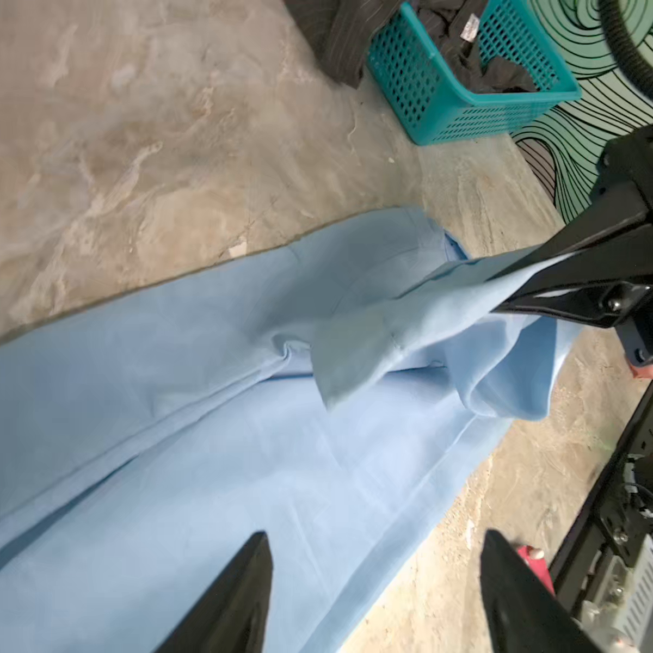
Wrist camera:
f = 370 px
Input: left or right of the gripper, the blue cloth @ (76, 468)?
Output: Left.
Input: If the gripper moves 7 centimeters in the direction it points, is it still short of the blue cloth, or not? Return a boolean.
Output: True
